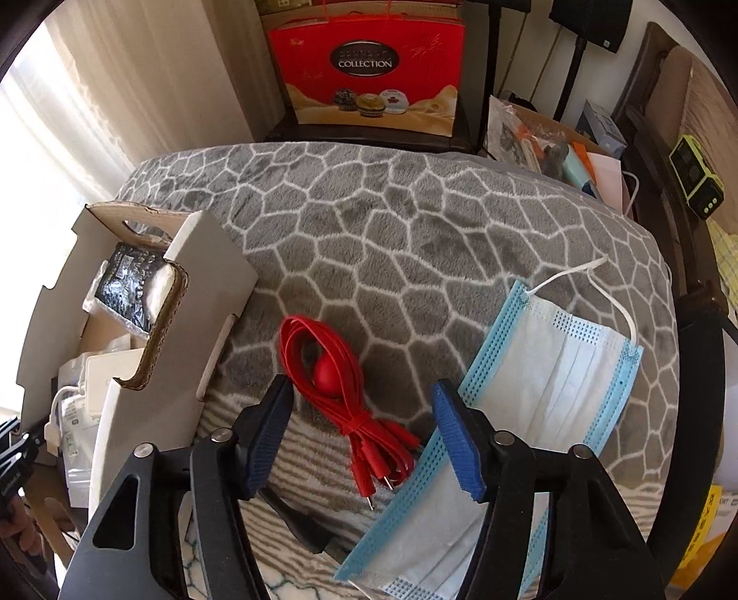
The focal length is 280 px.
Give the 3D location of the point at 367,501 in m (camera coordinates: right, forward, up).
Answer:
(0.003, 0.112, -0.092)

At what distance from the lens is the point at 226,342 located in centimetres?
14.8

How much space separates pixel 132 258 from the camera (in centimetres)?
14.9

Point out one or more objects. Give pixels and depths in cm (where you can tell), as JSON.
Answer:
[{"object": "red cable", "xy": [344, 397]}, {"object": "grey patterned blanket", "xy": [415, 218], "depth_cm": 16.8}, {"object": "red gift box", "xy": [369, 64], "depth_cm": 35.2}, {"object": "dark packet", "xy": [129, 282], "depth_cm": 14.2}]

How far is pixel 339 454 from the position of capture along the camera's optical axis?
122 mm

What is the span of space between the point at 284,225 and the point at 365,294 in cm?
7.4

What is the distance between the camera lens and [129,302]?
0.452 feet

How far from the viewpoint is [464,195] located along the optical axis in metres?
0.172

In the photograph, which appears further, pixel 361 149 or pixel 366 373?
pixel 361 149

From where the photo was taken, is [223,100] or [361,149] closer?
[361,149]

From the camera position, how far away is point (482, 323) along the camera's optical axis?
0.140 m

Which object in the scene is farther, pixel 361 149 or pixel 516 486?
pixel 361 149

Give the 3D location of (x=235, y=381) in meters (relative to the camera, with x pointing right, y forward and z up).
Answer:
(-0.069, 0.140, -0.041)

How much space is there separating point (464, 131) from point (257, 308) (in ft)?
1.783

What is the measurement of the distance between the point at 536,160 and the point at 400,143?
0.263 meters

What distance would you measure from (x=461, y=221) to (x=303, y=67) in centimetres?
46.5

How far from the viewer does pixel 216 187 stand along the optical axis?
0.657 feet

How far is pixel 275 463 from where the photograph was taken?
0.122 m
